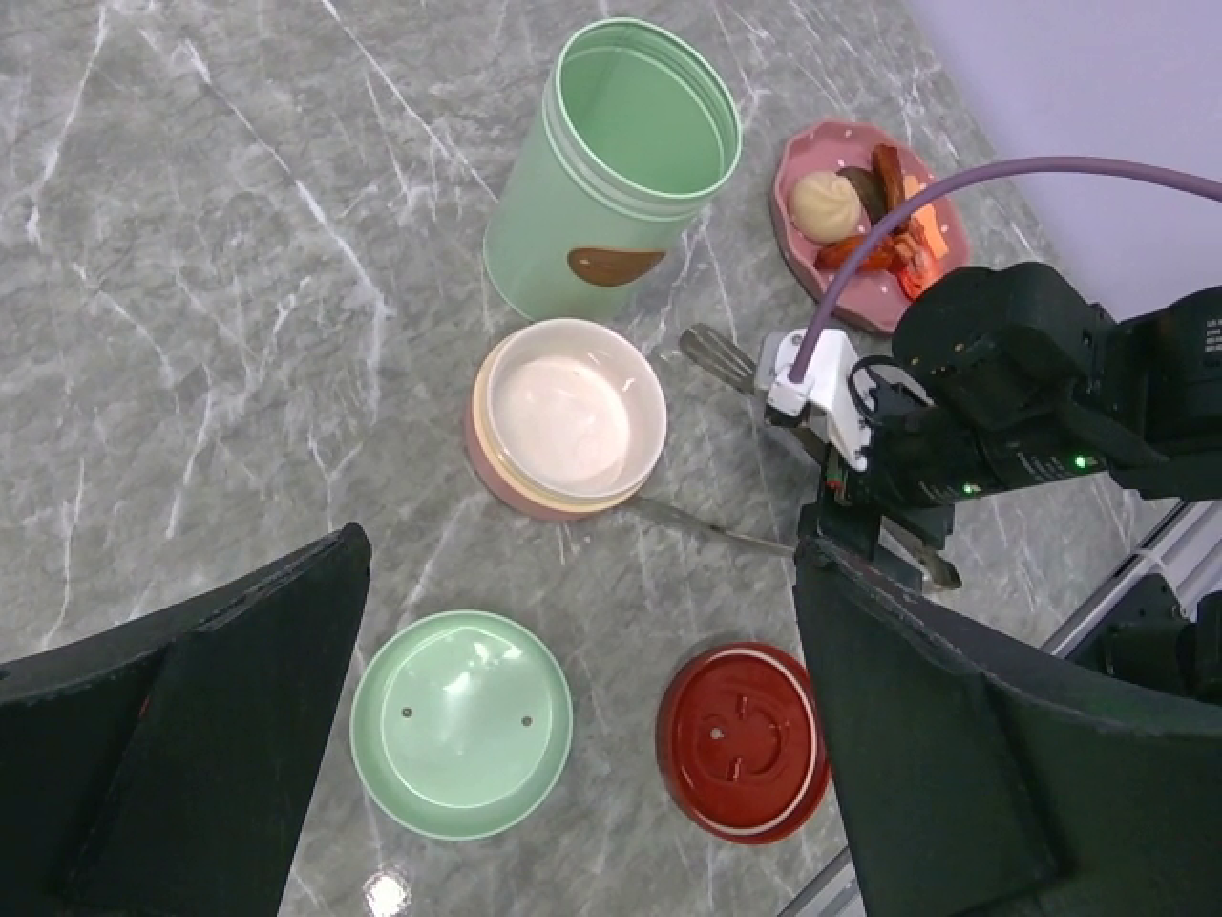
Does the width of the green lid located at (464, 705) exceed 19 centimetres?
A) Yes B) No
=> B
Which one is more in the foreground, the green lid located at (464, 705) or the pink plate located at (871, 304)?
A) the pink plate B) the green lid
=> B
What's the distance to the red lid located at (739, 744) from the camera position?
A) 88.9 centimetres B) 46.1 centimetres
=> B
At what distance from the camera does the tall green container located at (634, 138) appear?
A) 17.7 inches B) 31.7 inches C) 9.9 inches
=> A
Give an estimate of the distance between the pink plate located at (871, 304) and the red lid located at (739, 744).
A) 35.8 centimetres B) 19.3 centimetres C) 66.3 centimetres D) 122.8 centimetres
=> A
